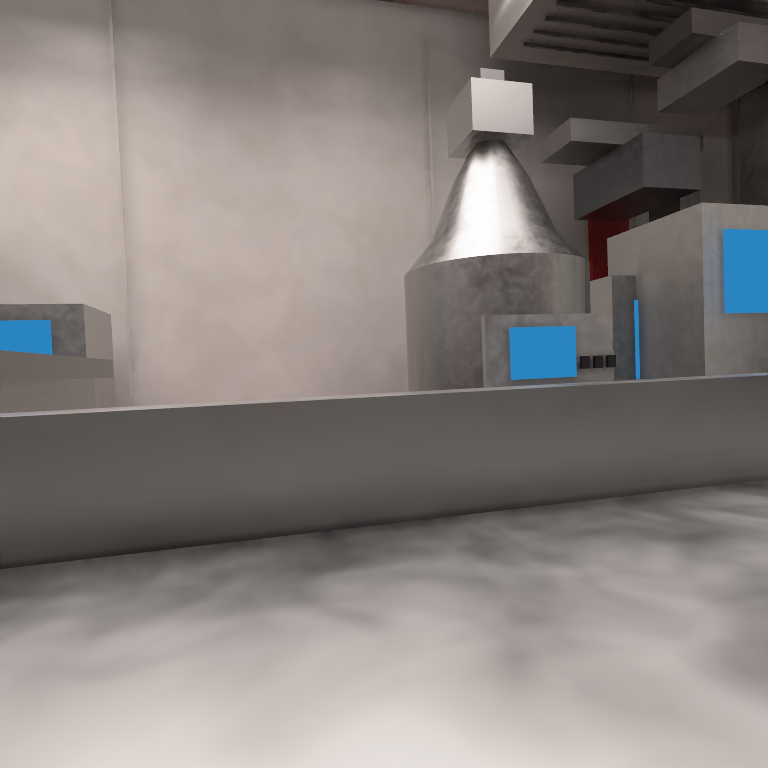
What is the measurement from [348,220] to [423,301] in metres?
1.179

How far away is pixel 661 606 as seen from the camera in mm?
201

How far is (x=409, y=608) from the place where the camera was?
20.8 cm

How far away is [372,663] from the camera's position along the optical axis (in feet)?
0.559

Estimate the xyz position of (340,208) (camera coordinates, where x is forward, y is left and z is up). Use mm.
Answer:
(3135, 266, 1073)

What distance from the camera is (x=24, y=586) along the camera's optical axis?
246mm

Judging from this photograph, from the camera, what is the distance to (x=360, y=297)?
3177 mm

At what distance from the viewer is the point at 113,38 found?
109.18 inches

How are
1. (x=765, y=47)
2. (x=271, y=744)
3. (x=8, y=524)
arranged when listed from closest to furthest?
1. (x=271, y=744)
2. (x=8, y=524)
3. (x=765, y=47)

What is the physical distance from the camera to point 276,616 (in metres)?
0.206

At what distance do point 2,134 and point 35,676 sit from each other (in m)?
3.454

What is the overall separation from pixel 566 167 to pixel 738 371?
1857 millimetres

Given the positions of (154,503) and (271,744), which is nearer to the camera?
(271,744)

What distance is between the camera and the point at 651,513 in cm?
32.0

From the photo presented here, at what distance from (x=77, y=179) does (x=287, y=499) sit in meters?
3.181

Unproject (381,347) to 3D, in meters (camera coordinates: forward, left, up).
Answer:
(3.217, 0.016, 0.229)

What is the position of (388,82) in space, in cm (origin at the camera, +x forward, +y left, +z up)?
(319.0, -2.8, 187.6)

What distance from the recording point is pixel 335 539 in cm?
29.6

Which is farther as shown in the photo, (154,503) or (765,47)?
(765,47)

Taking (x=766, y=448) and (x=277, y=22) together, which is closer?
(x=766, y=448)

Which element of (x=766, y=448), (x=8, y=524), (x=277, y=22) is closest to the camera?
(x=8, y=524)

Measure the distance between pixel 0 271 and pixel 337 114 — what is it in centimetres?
207.3

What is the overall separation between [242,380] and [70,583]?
9.366ft
